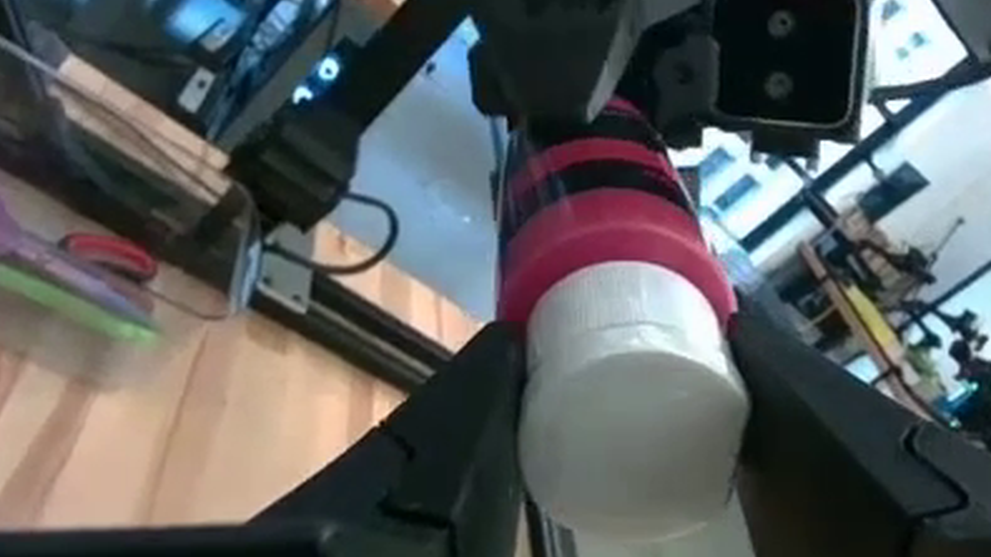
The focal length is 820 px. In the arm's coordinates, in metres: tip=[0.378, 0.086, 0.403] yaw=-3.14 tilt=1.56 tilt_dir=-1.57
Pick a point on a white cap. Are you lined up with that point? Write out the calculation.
White cap: at (633, 397)
Going straight down, the gripper lands at: (642, 364)
Offset right in the picture ≈ -0.007 m
Offset up in the picture ≈ -0.020 m
Picture right, in the arm's axes = (cos(yaw), sin(yaw)) = (cos(-3.14), sin(-3.14)) = (-1.000, -0.002)
Picture up, in the arm's axes = (-sin(yaw), cos(yaw)) = (0.002, -1.000)
Move = offset right × picture right + offset up × picture up = -0.007 × (-1.000, -0.002) + (-0.020) × (0.002, -1.000) = (0.007, 0.020) m
Goal = tip + move = (0.378, 0.086) + (0.007, 0.020) = (0.385, 0.106) m
Distance to move = √(0.007² + 0.020²) = 0.021 m
Lined up (within 0.02 m)? 0.021 ≥ 0.02, so no
